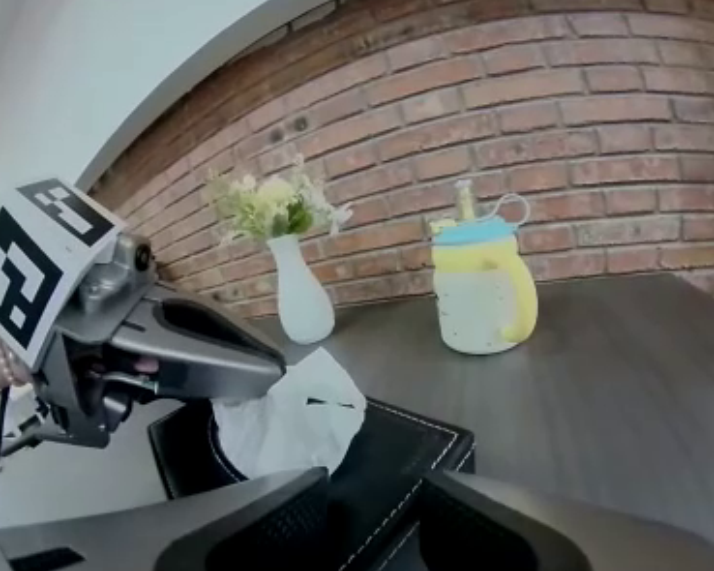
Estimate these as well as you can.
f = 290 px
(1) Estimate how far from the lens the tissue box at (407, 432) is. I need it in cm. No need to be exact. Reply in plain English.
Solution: Seen from the camera, the tissue box at (407, 432) lies at a depth of 13 cm.
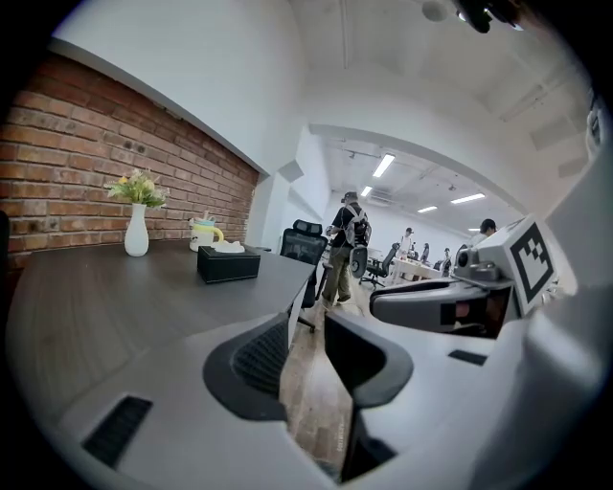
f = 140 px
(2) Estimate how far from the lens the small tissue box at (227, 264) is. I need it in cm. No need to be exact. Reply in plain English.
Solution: Seen from the camera, the small tissue box at (227, 264) lies at a depth of 45 cm.
